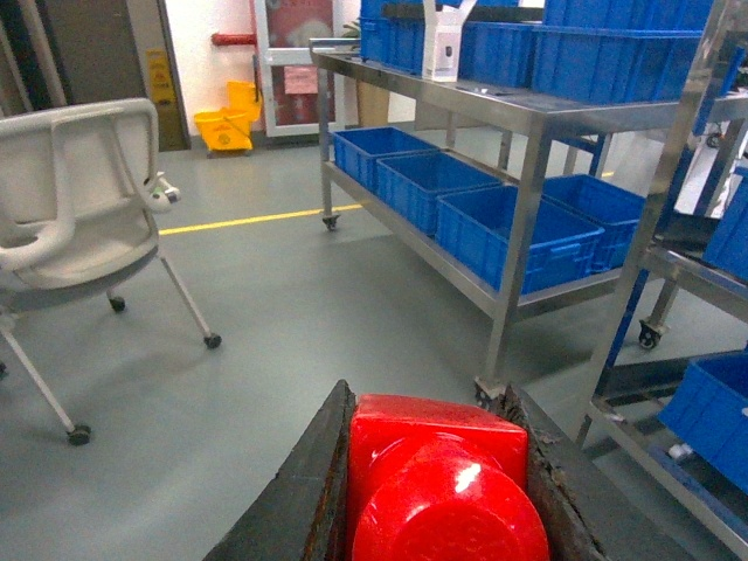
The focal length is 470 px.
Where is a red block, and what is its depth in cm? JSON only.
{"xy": [443, 484], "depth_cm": 6.6}
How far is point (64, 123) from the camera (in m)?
1.020
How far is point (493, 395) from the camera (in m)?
1.397
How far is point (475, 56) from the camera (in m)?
1.523
